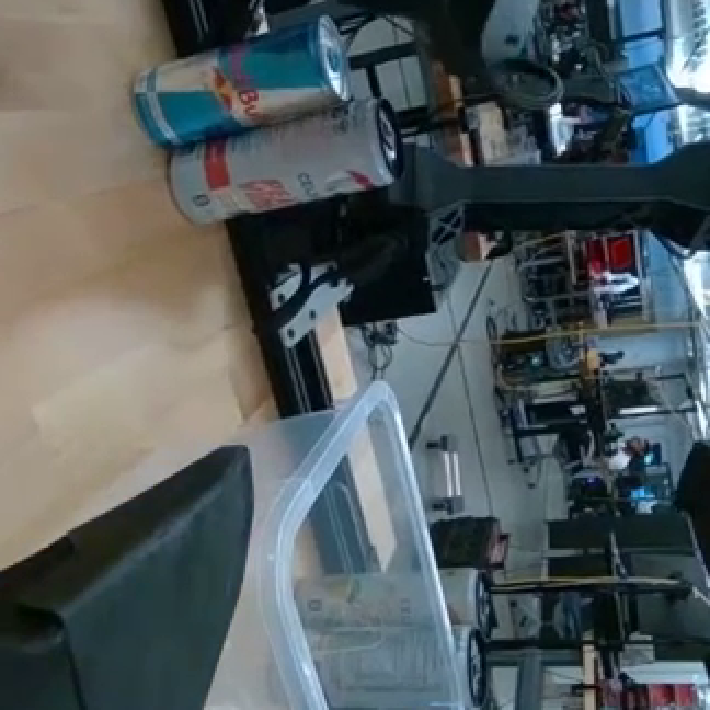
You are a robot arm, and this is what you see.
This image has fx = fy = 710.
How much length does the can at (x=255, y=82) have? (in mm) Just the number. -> 140
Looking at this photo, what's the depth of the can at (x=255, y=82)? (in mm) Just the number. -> 433
